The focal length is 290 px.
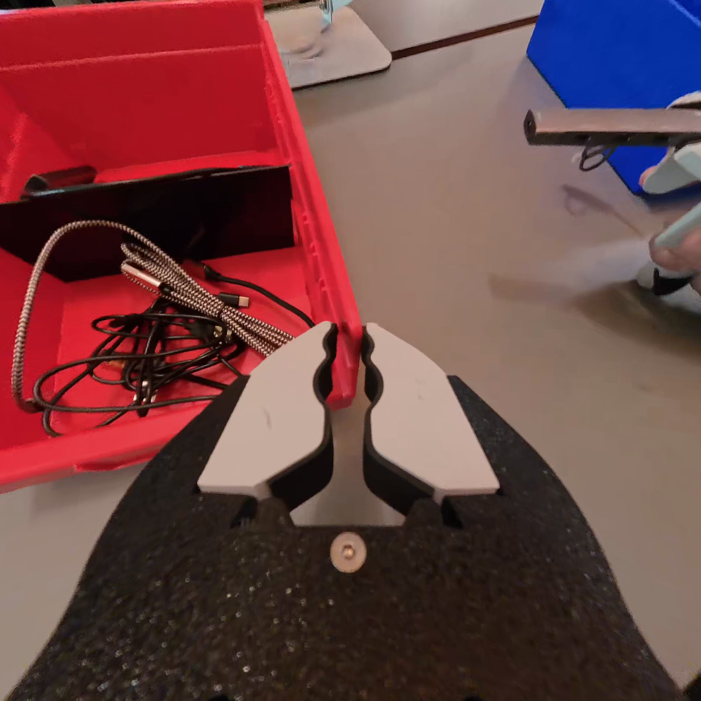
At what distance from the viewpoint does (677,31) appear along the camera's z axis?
0.237m

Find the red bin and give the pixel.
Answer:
(326, 242)

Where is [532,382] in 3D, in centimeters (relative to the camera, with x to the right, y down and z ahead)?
(13.6, 2.4, 22.0)

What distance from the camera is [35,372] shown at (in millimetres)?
190

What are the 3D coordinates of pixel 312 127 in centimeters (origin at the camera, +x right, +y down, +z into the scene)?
(-4.1, -24.5, 32.2)

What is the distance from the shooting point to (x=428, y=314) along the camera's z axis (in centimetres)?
23.9

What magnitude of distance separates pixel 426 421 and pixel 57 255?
0.270 m

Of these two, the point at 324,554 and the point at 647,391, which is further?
the point at 647,391

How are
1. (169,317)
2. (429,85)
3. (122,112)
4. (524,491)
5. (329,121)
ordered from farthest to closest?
(429,85)
(329,121)
(122,112)
(169,317)
(524,491)

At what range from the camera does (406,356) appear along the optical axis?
0.336 ft

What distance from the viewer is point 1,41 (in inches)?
7.91

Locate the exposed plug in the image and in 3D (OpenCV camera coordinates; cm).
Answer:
(237,300), at (-8.5, -3.7, 22.1)

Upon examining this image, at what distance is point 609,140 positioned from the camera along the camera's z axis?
0.146 meters

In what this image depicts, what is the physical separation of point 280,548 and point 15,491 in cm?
23.9

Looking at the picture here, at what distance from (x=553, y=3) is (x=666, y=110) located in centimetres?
35.0

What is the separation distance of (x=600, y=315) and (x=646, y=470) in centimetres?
11.9

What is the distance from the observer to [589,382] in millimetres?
221

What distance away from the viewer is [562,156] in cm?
31.7

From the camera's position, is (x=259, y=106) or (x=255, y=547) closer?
(x=255, y=547)
